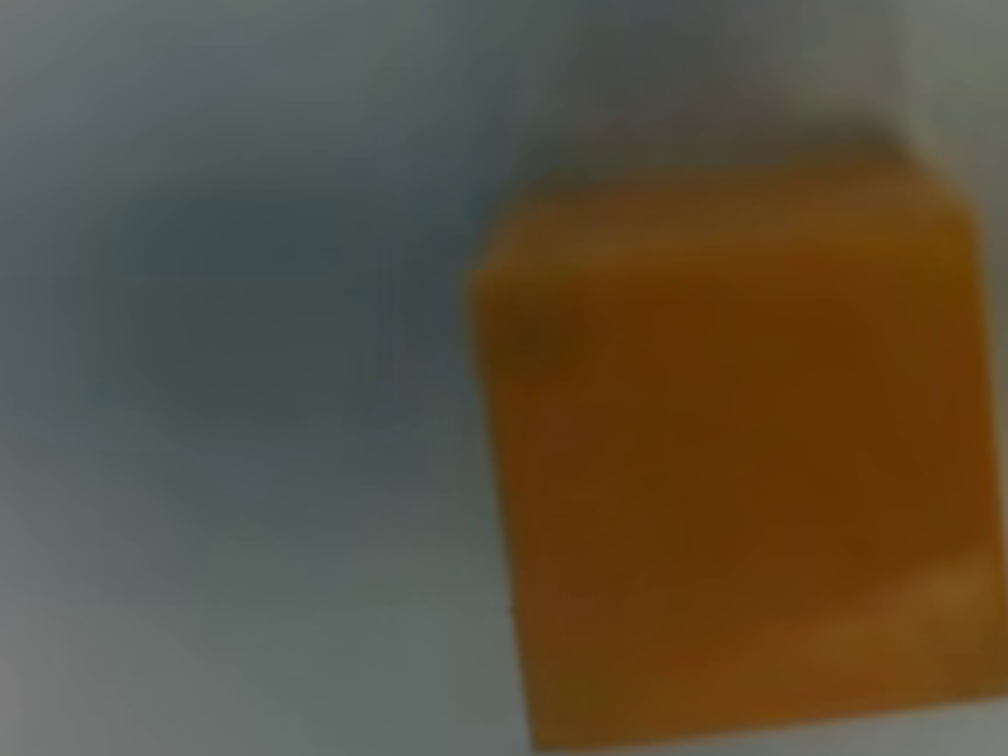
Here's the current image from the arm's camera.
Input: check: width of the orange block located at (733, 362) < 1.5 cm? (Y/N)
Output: N
